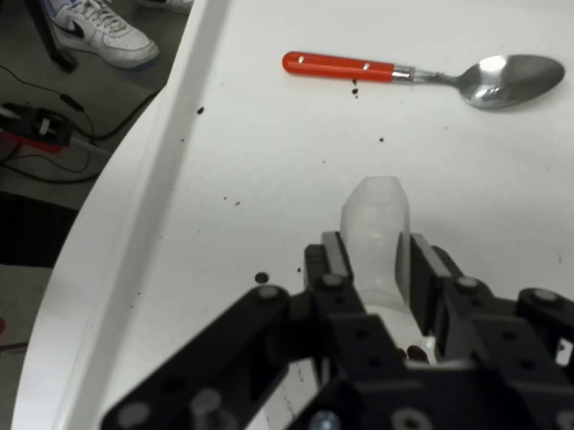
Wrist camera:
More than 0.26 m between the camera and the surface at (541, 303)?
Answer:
no
